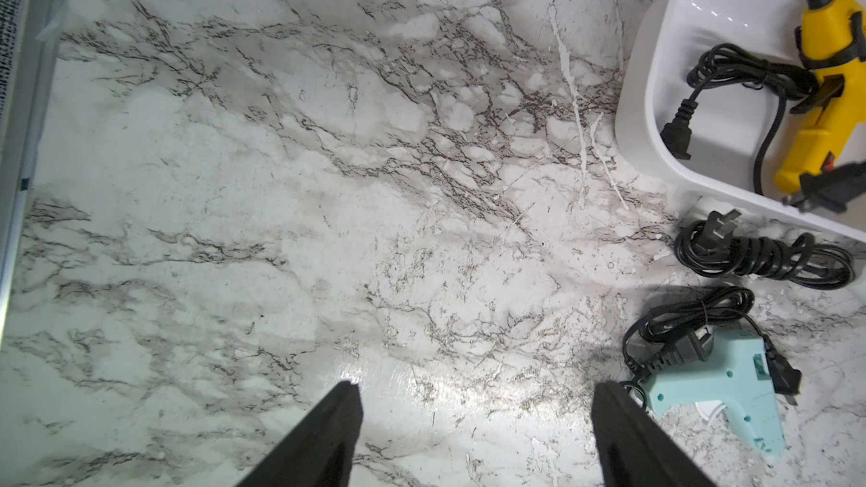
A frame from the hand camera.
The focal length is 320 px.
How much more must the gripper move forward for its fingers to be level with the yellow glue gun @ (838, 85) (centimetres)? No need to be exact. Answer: 19 centimeters
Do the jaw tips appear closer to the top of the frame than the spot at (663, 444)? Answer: yes
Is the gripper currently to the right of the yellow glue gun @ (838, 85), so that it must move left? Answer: no
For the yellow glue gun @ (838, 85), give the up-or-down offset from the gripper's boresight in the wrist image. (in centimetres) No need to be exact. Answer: 6 centimeters up
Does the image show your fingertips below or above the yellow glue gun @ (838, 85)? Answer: below
